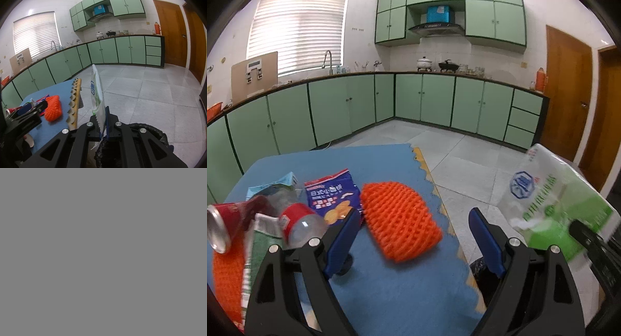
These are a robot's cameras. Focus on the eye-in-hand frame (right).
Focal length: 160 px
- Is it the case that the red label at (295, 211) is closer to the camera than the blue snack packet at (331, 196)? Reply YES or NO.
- YES
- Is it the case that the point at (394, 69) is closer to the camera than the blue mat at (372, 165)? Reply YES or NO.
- NO
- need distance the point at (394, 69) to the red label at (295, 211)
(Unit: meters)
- Approximately 3.10 meters.
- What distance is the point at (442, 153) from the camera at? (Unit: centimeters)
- Roughly 149 centimeters.
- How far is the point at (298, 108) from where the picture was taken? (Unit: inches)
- The depth is 43 inches.
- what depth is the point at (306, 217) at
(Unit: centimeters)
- Estimated at 13 centimeters.
